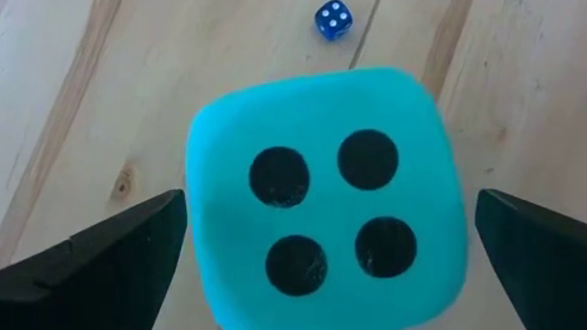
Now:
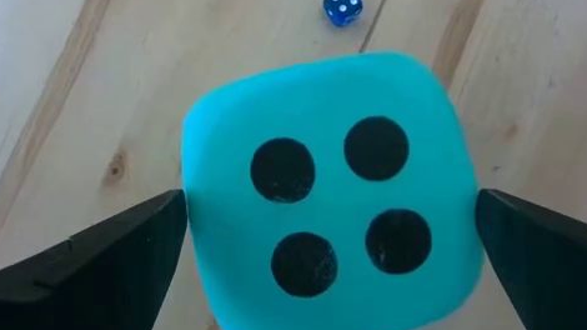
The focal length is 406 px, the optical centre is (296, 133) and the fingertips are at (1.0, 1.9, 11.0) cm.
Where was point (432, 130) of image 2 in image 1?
[421, 142]
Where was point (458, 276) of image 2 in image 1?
[442, 281]
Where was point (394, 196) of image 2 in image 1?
[382, 205]
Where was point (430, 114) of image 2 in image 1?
[419, 127]
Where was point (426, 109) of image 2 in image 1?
[415, 122]
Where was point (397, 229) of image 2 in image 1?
[385, 235]
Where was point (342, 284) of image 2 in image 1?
[332, 285]
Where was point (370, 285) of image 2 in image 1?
[358, 287]
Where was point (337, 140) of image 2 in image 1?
[331, 150]
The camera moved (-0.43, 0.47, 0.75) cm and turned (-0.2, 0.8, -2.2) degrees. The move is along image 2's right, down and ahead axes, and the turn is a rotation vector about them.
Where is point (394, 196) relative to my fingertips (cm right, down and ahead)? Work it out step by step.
In image 1: (382, 205)
Lens distortion: small
With the camera's turn undone = (382, 205) rotated by (0.2, -0.8, 2.2) degrees = (373, 206)
Shift in x = 373 - 394 = -21 px
Pixels from centre = 373 - 296 = 77 px
Depth = (focal length * move right - pixels from centre * move ahead) / shift = (406 * (-0.43) - 77 * 0.75) / (-21) = (-174.58 - 57.75) / (-21) = -232.33 / (-21) = 11.1 cm
Right of the camera = (x - centre x) * depth / focal length = (394 - 296) * 11.1 / 406 = 2.7 cm
Down from the camera = (y - centre y) * depth / focal length = (196 - 133) * 11.1 / 406 = 1.7 cm
From the fingertips = (right, down, depth) - fingertips = (2.7, 1.7, 11.1) - (1.0, 1.9, 11.0) = (1.7, -0.2, 0.1) cm
Would the fingertips close on that exact spot? yes
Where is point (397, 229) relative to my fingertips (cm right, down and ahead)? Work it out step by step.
In image 1: (385, 235)
Lens distortion: small
With the camera's turn undone = (385, 235) rotated by (0.2, -0.8, 2.2) degrees = (375, 236)
Shift in x = 375 - 397 = -22 px
Pixels from centre = 375 - 296 = 79 px
Depth = (focal length * move right - pixels from centre * move ahead) / shift = (406 * (-0.43) - 79 * 0.75) / (-22) = (-174.58 - 59.25) / (-22) = -233.83 / (-22) = 10.6 cm
Right of the camera = (x - centre x) * depth / focal length = (397 - 296) * 10.6 / 406 = 2.6 cm
Down from the camera = (y - centre y) * depth / focal length = (229 - 133) * 10.6 / 406 = 2.5 cm
From the fingertips = (right, down, depth) - fingertips = (2.6, 2.5, 10.6) - (1.0, 1.9, 11.0) = (1.6, 0.6, -0.4) cm
Would the fingertips close on that exact spot? yes
